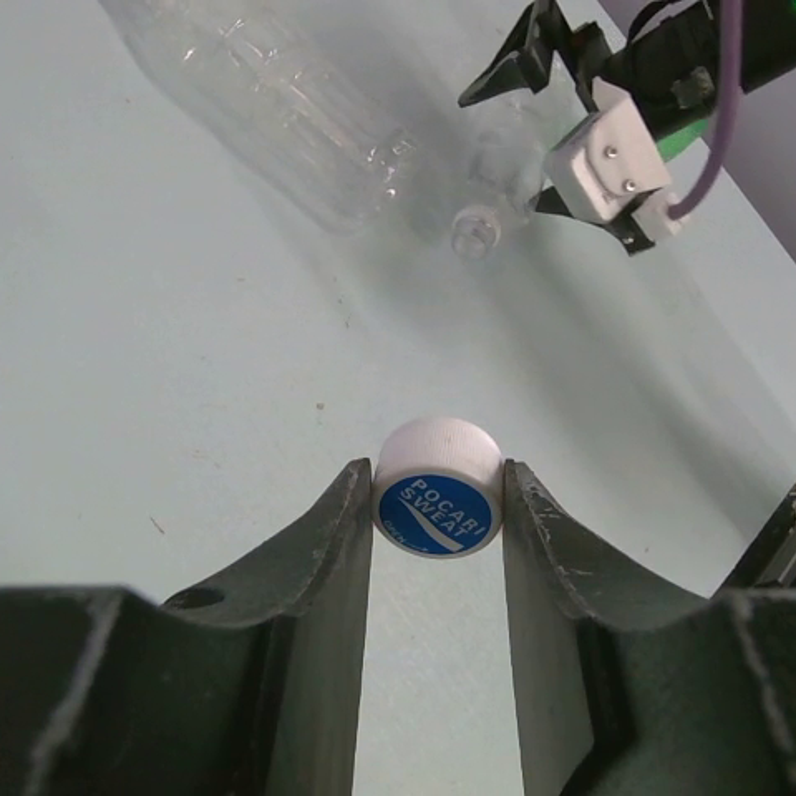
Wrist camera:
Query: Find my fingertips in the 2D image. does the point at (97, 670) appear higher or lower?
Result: Lower
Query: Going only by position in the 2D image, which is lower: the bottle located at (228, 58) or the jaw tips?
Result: The jaw tips
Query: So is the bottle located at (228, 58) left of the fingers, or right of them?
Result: Left
